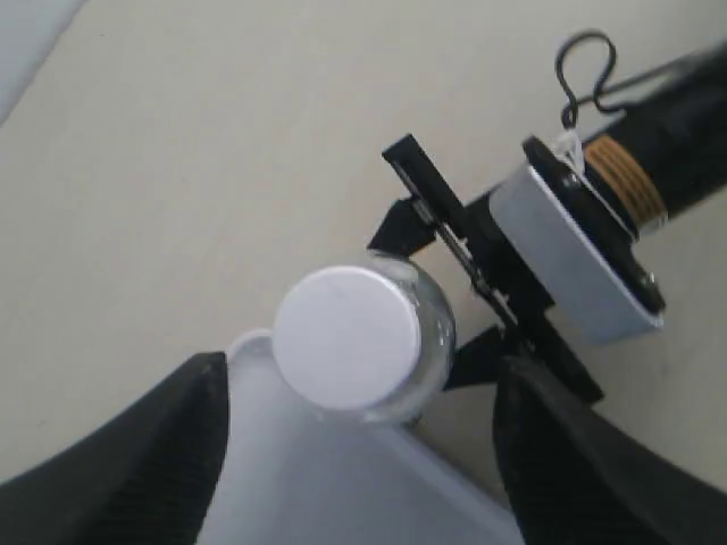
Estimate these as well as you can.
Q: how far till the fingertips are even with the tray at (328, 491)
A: 17.5 centimeters
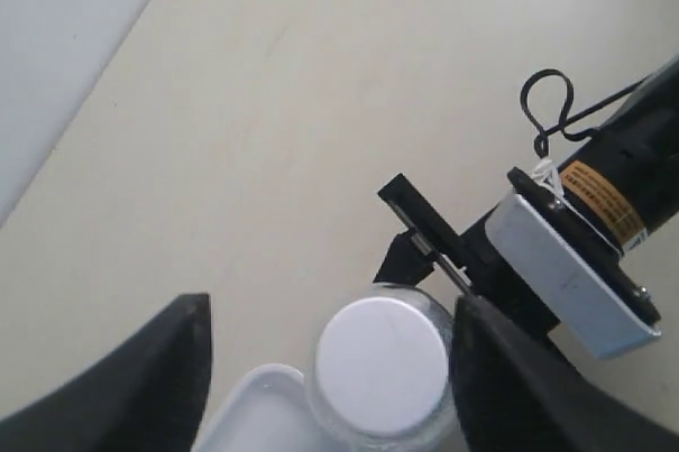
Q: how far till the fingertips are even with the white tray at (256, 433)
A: 19.1 centimeters
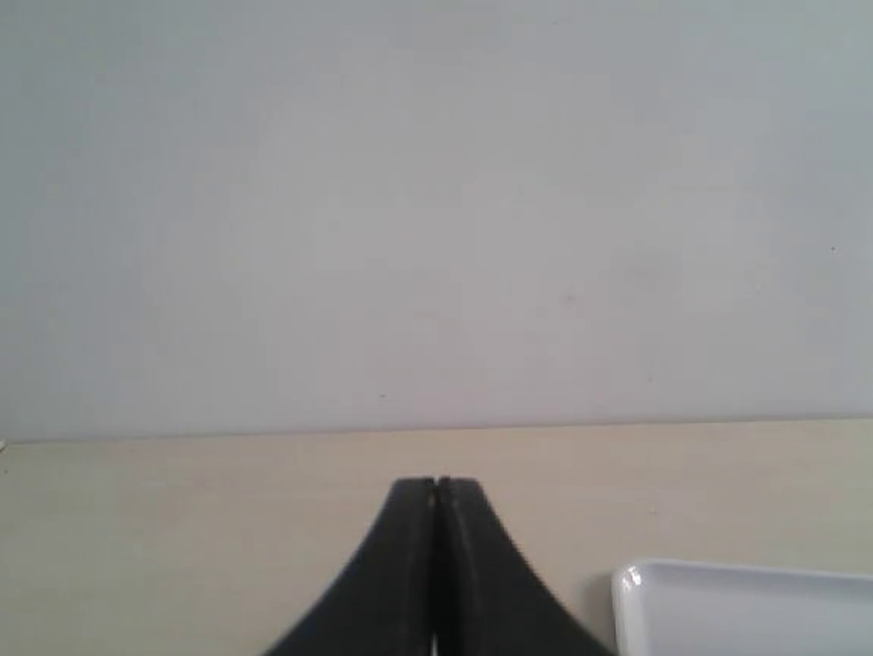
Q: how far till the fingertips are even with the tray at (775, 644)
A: 24.4 centimeters
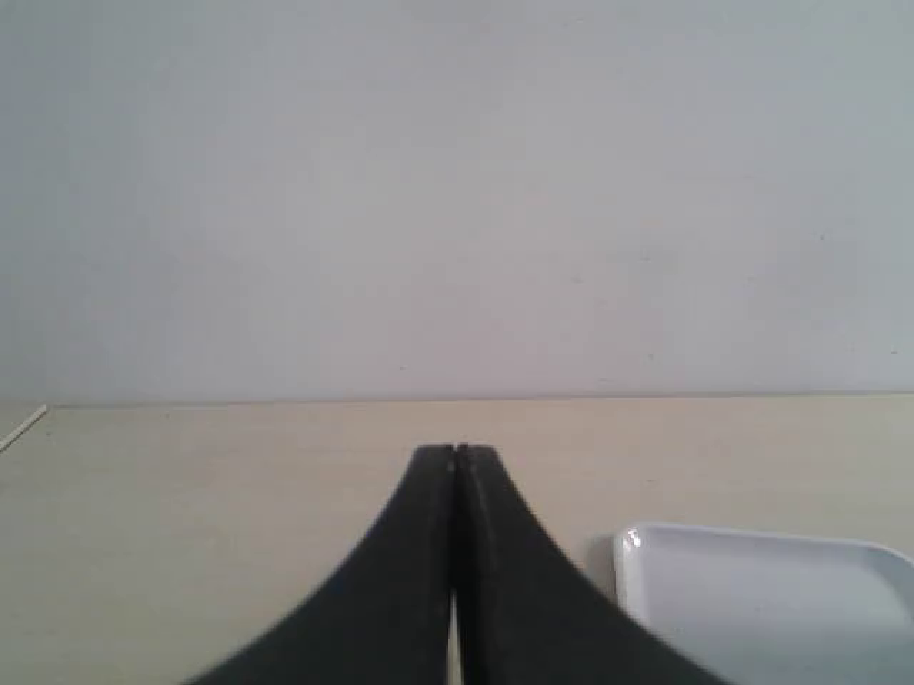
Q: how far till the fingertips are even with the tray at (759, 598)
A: 24.8 centimeters
